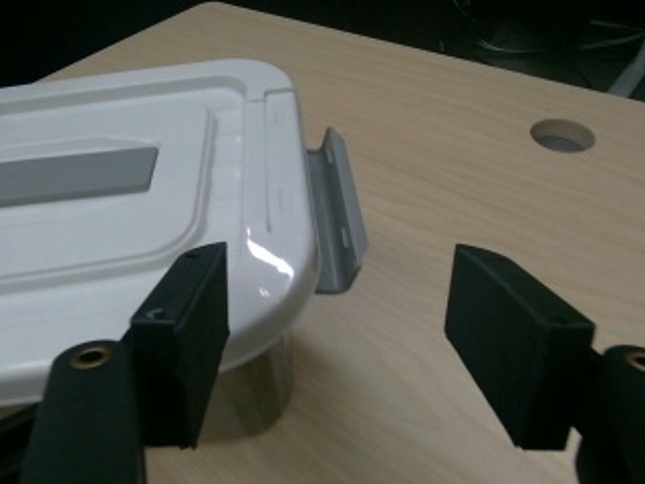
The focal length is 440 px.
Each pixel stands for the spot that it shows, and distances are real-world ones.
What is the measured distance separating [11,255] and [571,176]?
0.363 m

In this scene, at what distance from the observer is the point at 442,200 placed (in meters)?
0.334

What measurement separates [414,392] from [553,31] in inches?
74.47

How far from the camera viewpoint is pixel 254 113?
19.4 centimetres

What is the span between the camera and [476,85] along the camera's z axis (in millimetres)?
437

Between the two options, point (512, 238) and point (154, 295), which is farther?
point (512, 238)

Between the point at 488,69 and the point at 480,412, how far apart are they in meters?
0.360

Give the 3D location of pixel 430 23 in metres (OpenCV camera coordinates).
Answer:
(0.436, -0.891, 1.807)

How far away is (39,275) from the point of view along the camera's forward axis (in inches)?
5.60

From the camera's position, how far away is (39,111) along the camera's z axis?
22.3 centimetres

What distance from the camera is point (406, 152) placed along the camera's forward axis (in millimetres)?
375

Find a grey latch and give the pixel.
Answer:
[337,212]

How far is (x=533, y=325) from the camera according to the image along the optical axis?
0.238 ft

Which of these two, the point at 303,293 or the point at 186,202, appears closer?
the point at 303,293

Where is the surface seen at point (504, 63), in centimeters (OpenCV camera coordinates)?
(68.6, -67.4, 169.3)

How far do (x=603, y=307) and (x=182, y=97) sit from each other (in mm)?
267

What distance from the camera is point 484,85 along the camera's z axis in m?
0.437

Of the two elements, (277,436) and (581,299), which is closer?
(277,436)

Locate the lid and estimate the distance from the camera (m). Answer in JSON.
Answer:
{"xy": [73, 251], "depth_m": 0.152}
